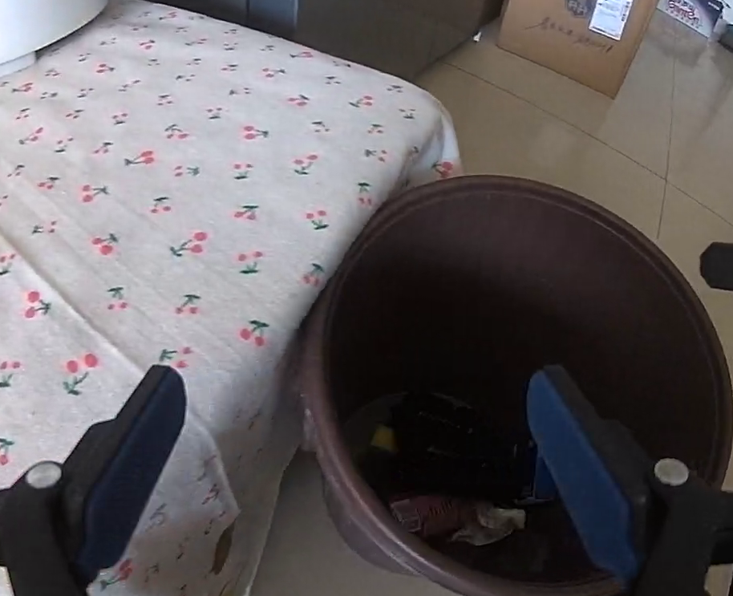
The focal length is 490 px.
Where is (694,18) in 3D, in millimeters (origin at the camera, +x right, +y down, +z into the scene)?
(1491, -1187, 1573)

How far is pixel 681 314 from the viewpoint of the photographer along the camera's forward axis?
0.925 feet

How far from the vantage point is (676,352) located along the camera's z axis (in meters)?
0.289

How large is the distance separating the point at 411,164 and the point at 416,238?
4.8 centimetres

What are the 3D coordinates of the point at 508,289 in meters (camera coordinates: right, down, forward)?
(0.110, -0.006, 0.372)

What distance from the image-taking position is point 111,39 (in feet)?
1.056

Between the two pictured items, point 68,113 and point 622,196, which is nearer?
point 68,113

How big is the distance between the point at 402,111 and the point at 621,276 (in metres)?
0.192

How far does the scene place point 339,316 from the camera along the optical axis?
0.247 metres

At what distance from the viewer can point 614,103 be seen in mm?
993

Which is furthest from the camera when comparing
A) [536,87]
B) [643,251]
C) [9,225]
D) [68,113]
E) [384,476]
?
[536,87]

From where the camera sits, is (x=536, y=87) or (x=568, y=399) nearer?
(x=568, y=399)

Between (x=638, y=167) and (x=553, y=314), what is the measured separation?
0.678 meters

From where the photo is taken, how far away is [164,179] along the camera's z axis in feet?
0.765

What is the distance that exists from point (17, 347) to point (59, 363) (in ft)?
0.076

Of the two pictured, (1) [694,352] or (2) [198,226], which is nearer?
(2) [198,226]

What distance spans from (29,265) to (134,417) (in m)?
0.151

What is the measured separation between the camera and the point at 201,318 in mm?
187

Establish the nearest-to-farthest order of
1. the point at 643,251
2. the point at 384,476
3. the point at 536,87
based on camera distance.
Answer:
the point at 643,251, the point at 384,476, the point at 536,87

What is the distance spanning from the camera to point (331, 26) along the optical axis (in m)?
0.503

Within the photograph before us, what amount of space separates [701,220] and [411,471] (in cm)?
78.3

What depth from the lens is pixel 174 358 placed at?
0.174m

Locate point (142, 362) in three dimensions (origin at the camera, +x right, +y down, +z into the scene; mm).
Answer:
(-84, 26, 171)
